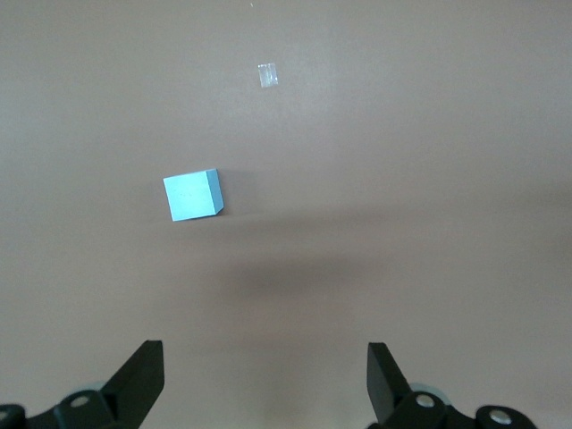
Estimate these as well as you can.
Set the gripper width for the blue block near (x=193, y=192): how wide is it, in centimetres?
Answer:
Approximately 7.3cm.
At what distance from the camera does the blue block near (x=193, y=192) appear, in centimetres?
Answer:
Approximately 46.0cm.
